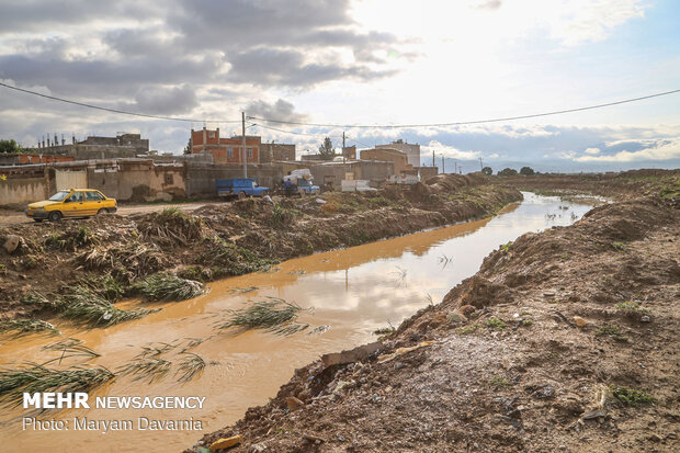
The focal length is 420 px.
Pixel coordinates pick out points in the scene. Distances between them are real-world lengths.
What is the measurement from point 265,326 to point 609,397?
293 inches

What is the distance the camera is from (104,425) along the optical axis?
6.27m

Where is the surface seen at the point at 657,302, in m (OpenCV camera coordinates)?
(4.93, 1.17, 6.56)

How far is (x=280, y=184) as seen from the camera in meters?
34.6

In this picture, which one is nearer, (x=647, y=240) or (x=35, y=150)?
(x=647, y=240)

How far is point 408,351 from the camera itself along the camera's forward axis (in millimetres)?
5844

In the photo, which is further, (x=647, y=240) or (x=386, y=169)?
(x=386, y=169)

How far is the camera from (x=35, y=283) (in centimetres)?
1180

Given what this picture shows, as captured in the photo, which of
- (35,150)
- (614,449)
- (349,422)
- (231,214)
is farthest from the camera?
(35,150)

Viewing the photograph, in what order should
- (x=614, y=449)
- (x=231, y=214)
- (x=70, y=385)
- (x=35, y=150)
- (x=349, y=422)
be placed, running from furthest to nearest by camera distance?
(x=35, y=150)
(x=231, y=214)
(x=70, y=385)
(x=349, y=422)
(x=614, y=449)

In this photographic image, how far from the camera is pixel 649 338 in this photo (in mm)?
5523

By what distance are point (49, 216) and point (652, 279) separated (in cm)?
1804

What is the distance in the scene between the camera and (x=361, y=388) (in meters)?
5.21

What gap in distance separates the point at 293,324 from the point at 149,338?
10.9 ft

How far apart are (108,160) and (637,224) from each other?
27.0 meters

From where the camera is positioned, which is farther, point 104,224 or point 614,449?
point 104,224

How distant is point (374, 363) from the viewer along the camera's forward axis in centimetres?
586

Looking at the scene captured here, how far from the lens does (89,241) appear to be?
14.0 meters

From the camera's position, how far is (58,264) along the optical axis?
1272 centimetres

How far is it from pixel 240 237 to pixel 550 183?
73182 mm

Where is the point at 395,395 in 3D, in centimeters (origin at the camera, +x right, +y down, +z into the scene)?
(64, 195, 487)

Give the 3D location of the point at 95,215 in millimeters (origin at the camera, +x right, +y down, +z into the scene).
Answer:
(-9435, -424, 16344)

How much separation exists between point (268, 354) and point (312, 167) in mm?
36072
